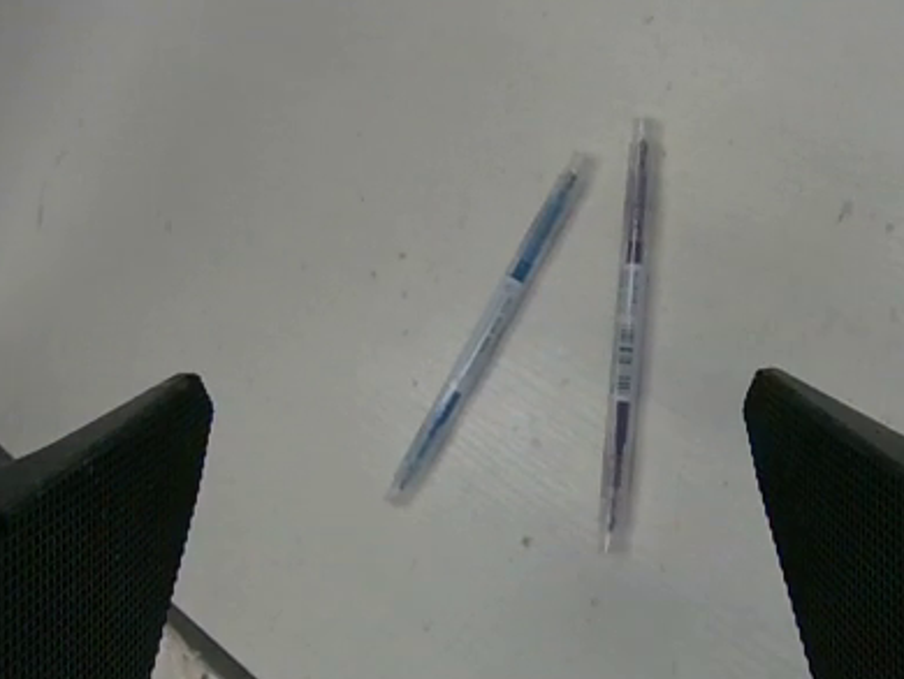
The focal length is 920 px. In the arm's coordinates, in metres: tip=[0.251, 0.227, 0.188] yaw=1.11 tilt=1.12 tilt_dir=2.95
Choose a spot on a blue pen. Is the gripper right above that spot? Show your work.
Blue pen: at (476, 358)
Spot straight below the gripper: (736, 397)
Gap right in the picture ≈ -0.096 m
Gap up in the picture ≈ 0.016 m
Picture right, in the arm's axes = (cos(yaw), sin(yaw)) = (cos(1.11), sin(1.11)) = (0.445, 0.896)
Picture up, in the arm's axes = (-sin(yaw), cos(yaw)) = (-0.896, 0.445)
Move = gap right × picture right + gap up × picture up = -0.096 × (0.445, 0.896) + 0.016 × (-0.896, 0.445) = (-0.057, -0.079) m
Goal = tip + move = (0.251, 0.227) + (-0.057, -0.079) = (0.194, 0.148) m
Length of the move = √((-0.057)² + (-0.079)²) = 0.097 m
Lined up (within 0.02 m)? 0.097 ≥ 0.02, so no
